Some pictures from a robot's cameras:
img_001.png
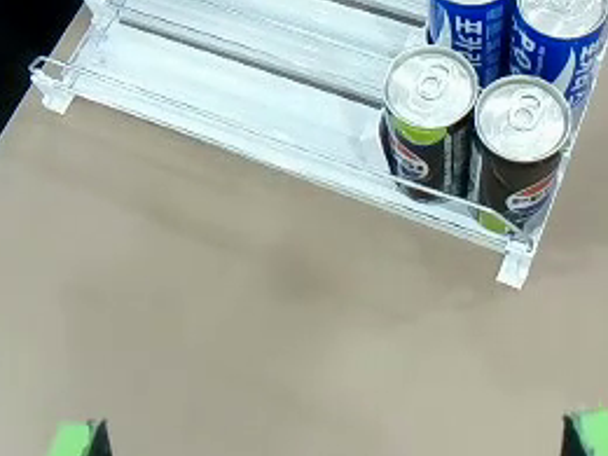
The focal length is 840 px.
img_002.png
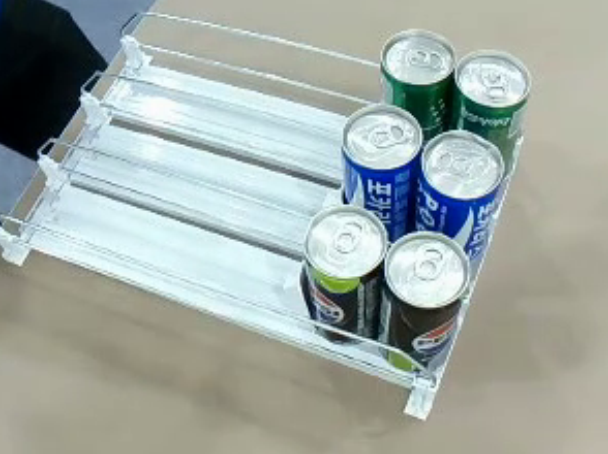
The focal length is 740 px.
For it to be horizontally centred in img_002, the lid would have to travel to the left.
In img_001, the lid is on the right.
